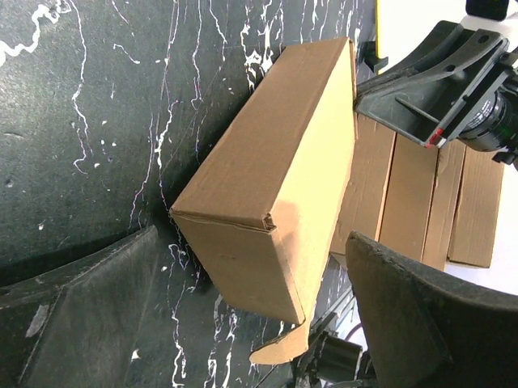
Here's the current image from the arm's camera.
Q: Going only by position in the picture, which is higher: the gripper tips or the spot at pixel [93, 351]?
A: In the picture, the gripper tips appear higher than the spot at pixel [93, 351].
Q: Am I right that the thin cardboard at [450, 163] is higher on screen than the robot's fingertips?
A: Yes.
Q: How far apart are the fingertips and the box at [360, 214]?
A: It measures 13.9 in.
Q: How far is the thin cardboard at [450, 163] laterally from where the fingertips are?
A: For the thin cardboard at [450, 163]: 11.3 in to the right.
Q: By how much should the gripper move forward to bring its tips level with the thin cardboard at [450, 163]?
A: Estimated 9.9 in.
